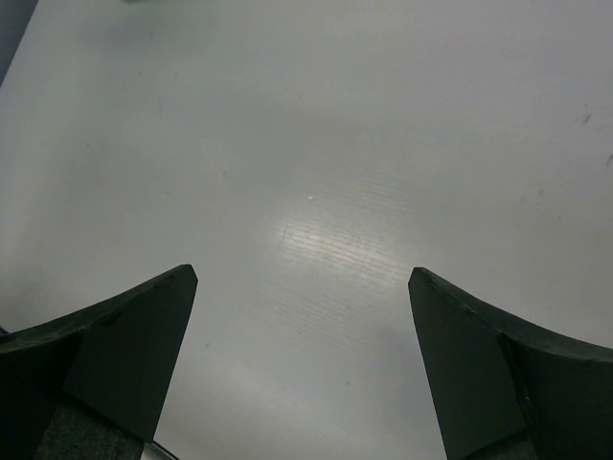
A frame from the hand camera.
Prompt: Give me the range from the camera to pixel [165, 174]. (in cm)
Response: 44.0 cm

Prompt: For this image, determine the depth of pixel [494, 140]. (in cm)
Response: 31.1 cm

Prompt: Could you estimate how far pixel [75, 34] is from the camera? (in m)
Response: 0.567 m

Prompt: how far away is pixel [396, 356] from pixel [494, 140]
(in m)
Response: 0.196 m

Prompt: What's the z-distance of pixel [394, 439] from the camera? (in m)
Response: 0.292 m

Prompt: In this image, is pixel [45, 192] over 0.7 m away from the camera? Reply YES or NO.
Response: NO

